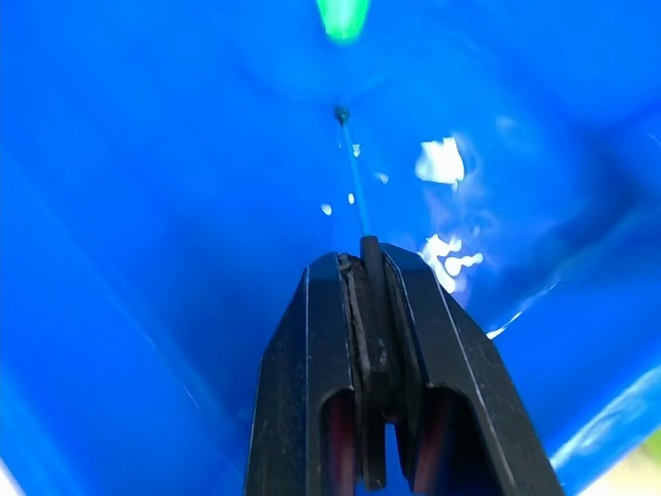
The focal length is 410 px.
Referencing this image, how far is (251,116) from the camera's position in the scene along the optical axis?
146 mm

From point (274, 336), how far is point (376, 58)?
0.385 feet

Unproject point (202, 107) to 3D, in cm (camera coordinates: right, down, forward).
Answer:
(-4.6, -5.0, 14.6)

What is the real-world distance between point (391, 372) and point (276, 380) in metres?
0.018

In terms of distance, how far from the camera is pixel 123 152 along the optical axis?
0.142 m

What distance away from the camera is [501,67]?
5.79 inches

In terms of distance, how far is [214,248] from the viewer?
0.438 ft

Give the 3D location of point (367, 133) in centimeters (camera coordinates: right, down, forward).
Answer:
(1.3, -4.0, 14.5)

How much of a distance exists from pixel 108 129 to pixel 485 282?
0.141 metres

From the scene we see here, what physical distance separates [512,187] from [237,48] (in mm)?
111

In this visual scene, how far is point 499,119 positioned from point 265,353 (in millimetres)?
127

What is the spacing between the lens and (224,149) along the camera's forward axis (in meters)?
0.144

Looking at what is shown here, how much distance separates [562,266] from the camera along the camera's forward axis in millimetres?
136

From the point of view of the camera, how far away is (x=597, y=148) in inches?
5.58

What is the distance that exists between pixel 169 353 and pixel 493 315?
102mm

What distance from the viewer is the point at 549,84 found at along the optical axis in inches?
5.63

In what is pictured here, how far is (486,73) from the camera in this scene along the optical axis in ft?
0.486

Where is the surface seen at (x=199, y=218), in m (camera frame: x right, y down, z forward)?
(-0.044, -0.009, 0.137)
